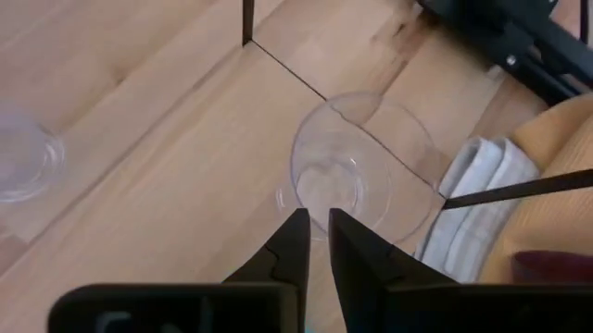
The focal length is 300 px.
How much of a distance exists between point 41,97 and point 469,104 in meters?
0.393

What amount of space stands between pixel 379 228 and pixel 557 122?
20.2 centimetres

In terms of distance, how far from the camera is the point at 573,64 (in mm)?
302

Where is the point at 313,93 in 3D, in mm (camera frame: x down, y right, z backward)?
(-59, 16, -240)

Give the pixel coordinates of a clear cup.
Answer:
(366, 158)

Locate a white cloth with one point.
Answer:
(468, 189)

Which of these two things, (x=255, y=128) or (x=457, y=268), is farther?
(x=457, y=268)

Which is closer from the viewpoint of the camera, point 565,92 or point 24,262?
point 24,262

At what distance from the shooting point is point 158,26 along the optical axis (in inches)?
10.87

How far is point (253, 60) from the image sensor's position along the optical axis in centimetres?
23.5

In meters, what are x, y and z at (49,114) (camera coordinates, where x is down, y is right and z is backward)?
(-0.044, -0.198, -0.243)

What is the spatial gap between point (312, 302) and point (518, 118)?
288mm

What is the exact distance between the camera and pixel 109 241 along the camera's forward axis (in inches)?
7.49

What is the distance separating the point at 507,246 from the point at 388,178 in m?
0.108

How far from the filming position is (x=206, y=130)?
216 mm

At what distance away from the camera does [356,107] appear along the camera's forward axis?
289mm

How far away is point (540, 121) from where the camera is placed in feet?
0.925

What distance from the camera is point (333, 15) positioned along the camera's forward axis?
31.1 centimetres

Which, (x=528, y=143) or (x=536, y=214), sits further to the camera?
(x=528, y=143)
